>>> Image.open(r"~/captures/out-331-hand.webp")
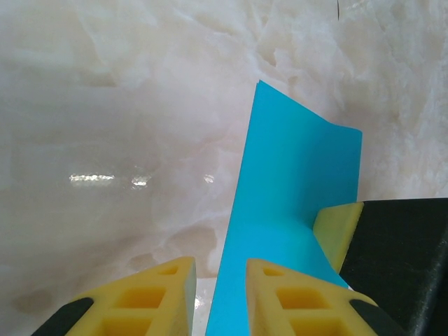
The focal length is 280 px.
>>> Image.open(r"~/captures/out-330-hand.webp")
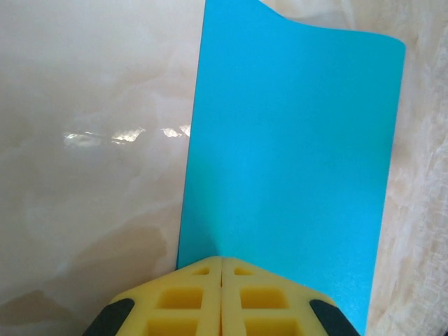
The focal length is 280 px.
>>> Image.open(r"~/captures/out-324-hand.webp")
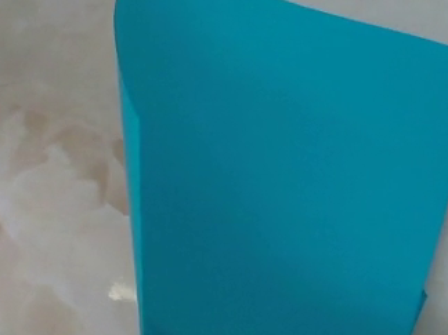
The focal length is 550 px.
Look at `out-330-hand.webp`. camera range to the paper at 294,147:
4.2 in
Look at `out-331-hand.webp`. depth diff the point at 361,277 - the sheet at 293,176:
-1.9 in
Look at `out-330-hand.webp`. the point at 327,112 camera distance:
4.6 in
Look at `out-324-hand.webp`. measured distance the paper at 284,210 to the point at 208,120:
1.4 in
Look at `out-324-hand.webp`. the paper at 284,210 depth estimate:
5.5 in
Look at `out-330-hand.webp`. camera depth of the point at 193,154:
3.2 in
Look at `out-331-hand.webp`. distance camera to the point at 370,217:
4.3 in
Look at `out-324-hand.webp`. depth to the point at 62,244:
5.9 in
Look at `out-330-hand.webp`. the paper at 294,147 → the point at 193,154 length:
1.8 in
